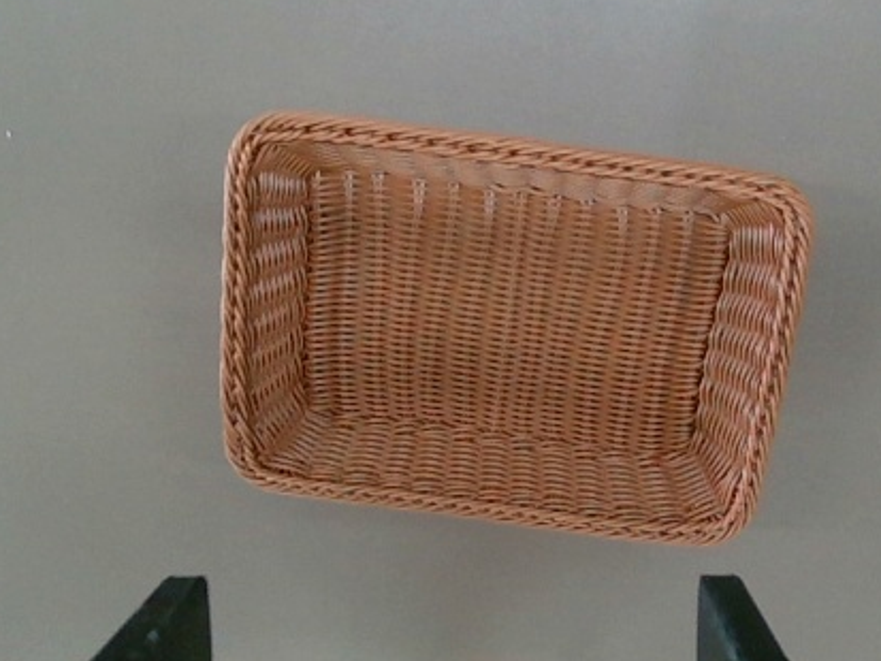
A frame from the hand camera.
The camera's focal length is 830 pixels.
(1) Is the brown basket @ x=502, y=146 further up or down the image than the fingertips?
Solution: up
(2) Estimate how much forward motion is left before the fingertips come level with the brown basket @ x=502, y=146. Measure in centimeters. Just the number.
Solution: 31.8
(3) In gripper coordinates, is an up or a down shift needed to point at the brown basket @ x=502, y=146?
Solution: up
